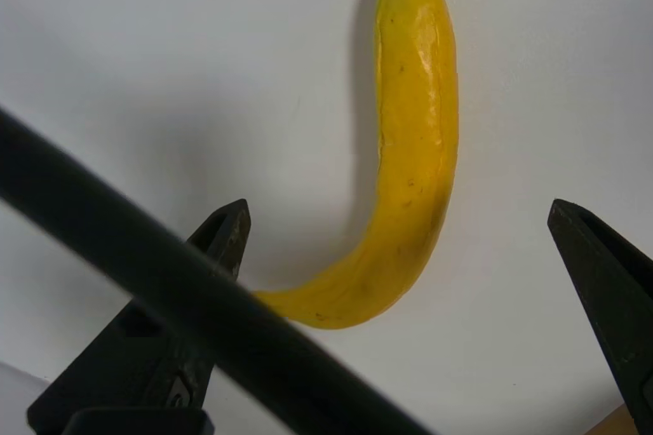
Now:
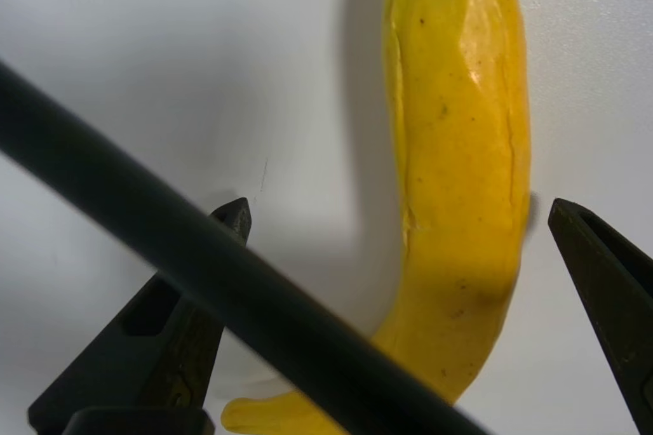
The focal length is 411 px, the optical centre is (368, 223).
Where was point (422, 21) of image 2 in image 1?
[392, 20]
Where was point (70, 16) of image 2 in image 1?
[193, 9]
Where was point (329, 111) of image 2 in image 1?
[341, 79]
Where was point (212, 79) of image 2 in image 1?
[271, 53]
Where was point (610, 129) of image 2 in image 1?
[519, 104]
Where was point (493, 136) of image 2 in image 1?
[428, 87]
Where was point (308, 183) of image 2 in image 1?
[323, 127]
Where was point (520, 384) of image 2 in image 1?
[464, 302]
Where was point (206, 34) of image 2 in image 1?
[272, 25]
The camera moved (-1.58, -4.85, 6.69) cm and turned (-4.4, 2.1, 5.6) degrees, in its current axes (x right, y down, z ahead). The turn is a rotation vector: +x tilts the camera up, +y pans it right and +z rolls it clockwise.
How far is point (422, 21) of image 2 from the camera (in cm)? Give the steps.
In image 1: (392, 20)
Lens distortion: small
With the camera's turn undone = (392, 20) rotated by (4.4, -2.1, -5.6) degrees = (355, -21)
Shift in x = 355 − 422 = -67 px
Pixels from centre = 355 − 368 = -13 px
Depth = (focal length × move right − pixels from centre × move ahead) / shift = (411 × (-1.58) − (-13) × 6.69) / (-67) = (-649.38 − (-86.97)) / (-67) = -562.41 / (-67) = 8.4 cm
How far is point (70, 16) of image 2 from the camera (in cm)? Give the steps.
In image 1: (193, 9)
Lens distortion: small
With the camera's turn undone = (193, 9) rotated by (4.4, -2.1, -5.6) degrees = (144, -17)
Shift in x = 144 − 70 = 74 px
Pixels from centre = 144 − 368 = -224 px
Depth = (focal length × move right − pixels from centre × move ahead) / shift = (411 × (-1.58) − (-224) × 6.69) / 74 = (-649.38 − (-1498.56)) / 74 = 849.18 / 74 = 11.5 cm
